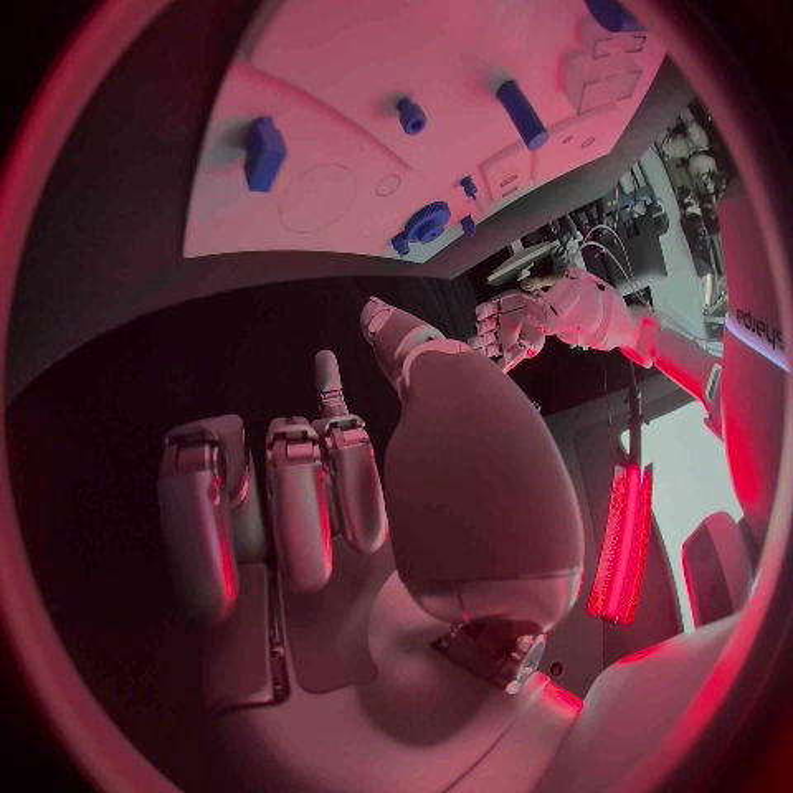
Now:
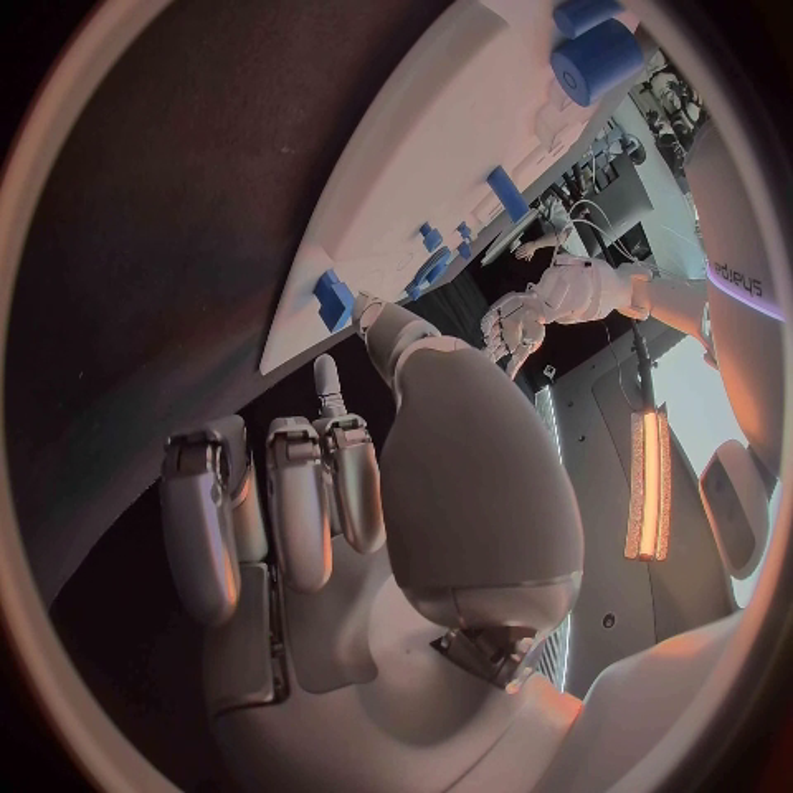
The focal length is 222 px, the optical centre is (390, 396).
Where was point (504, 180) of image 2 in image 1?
[520, 98]
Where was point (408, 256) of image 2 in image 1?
[393, 180]
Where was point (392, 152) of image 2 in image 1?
out of view
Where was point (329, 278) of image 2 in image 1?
[271, 124]
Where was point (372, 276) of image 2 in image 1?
[342, 177]
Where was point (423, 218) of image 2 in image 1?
[407, 92]
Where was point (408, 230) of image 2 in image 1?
[384, 97]
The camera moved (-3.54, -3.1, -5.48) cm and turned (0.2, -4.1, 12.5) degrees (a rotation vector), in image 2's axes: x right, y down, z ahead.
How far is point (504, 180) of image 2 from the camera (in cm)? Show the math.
Match in image 1: (520, 98)
Lens distortion: too large to triangulate
Depth by eye ≈ 12.4 cm
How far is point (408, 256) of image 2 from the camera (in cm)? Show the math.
Match in image 1: (393, 180)
Lens distortion: too large to triangulate
Depth by eye ≈ 21.2 cm
